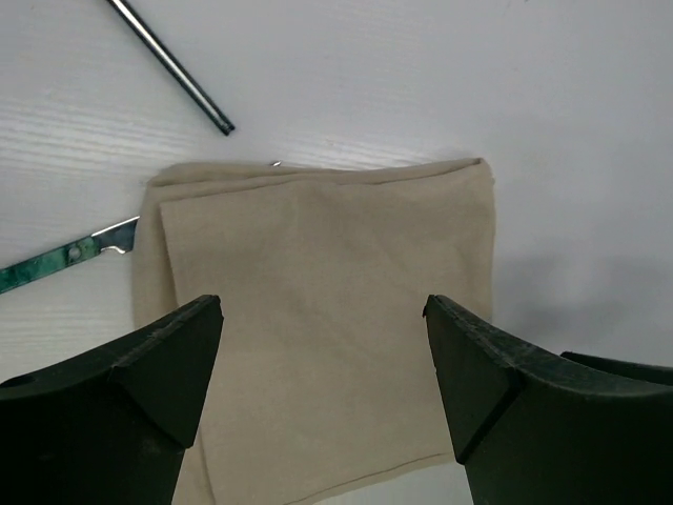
How much more must the gripper move forward for its fingers to be level with the thin grey metal stick at 174,68?
[1] 22.7 cm
[2] 34.6 cm
[3] 52.7 cm
[4] 14.9 cm
Answer: 4
What advance is still needed to bring the fingertips level with the mottled green handle at 58,263?
[1] 6.4 cm
[2] 3.0 cm
[3] 1.4 cm
[4] 13.9 cm
Answer: 1
Relative to the hand, does the mottled green handle at 58,263 fall on the left or right?
[1] left
[2] right
Answer: 1
For alignment with the thin grey metal stick at 174,68, would you move the gripper left or right?
[1] right
[2] left
Answer: 2
